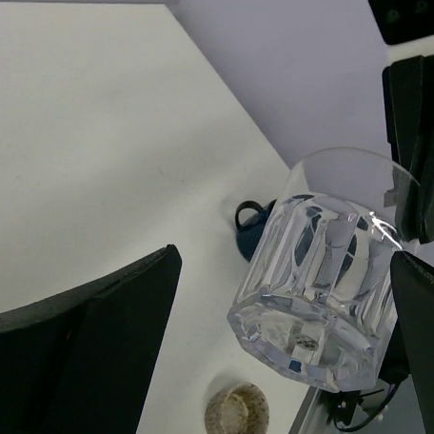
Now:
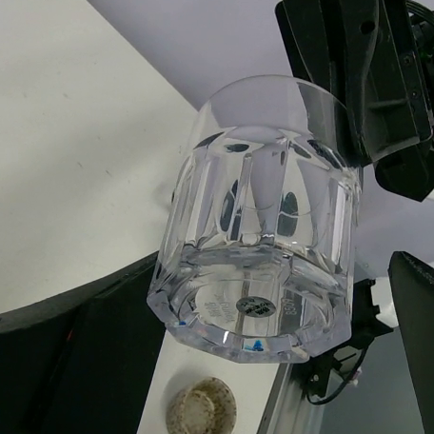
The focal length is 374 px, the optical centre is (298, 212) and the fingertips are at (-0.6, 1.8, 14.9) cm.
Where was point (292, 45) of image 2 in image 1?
[390, 108]
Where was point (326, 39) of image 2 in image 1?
[420, 113]
